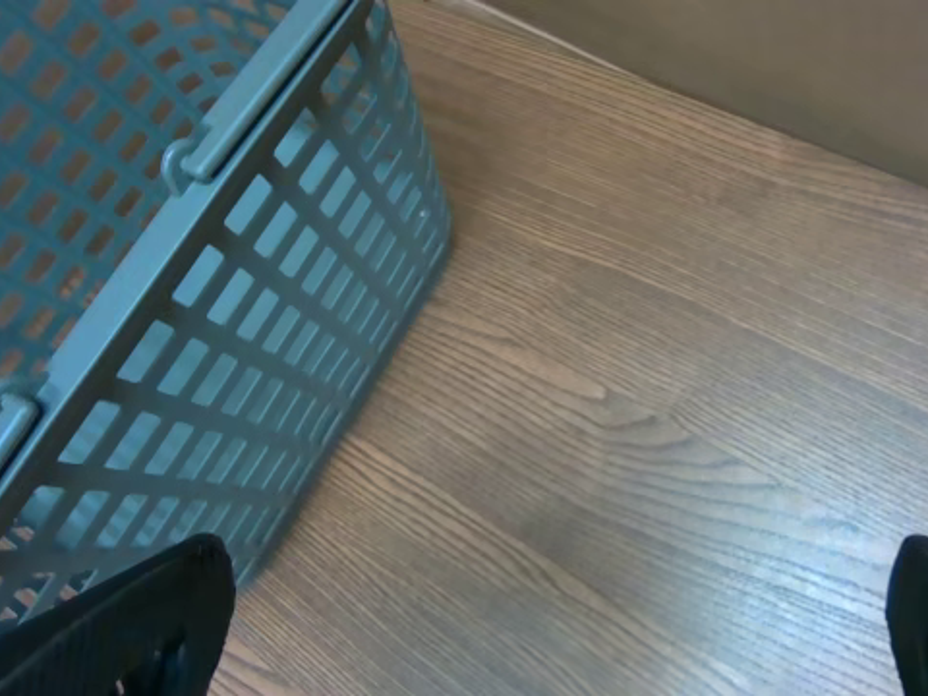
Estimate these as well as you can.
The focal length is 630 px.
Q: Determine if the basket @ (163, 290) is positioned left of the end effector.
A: yep
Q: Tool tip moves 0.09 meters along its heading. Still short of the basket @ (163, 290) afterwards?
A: yep
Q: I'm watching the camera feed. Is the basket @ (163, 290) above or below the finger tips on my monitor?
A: above
